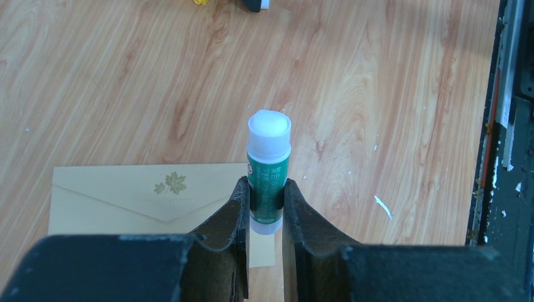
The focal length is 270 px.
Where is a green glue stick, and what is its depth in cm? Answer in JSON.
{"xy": [269, 123], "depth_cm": 10.9}
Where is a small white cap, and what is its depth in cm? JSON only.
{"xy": [262, 229], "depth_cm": 14.9}
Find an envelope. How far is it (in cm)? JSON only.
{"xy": [112, 199], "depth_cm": 27.4}
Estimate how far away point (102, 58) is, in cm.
30.1
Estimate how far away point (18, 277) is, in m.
0.031
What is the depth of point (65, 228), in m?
0.263
